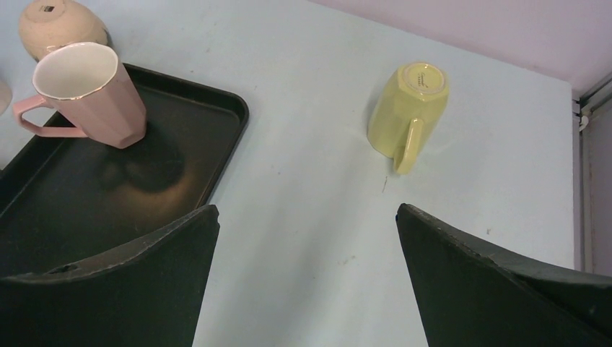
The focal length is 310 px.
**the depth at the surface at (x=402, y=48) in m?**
0.527 metres

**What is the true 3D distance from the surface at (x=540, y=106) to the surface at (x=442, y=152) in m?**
0.200 metres

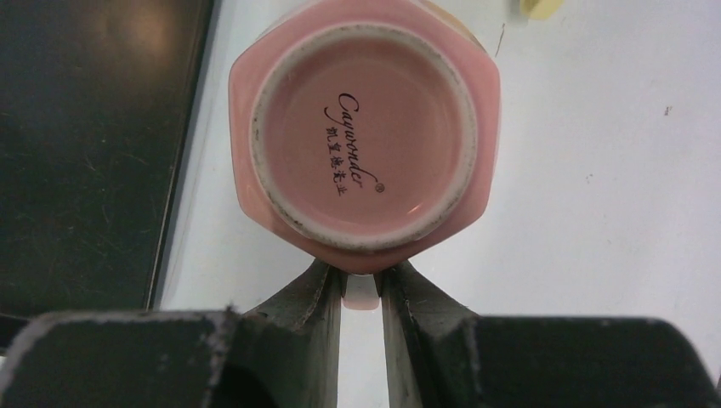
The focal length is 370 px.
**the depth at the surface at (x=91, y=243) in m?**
0.260 metres

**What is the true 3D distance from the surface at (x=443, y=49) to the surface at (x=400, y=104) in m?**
0.014 metres

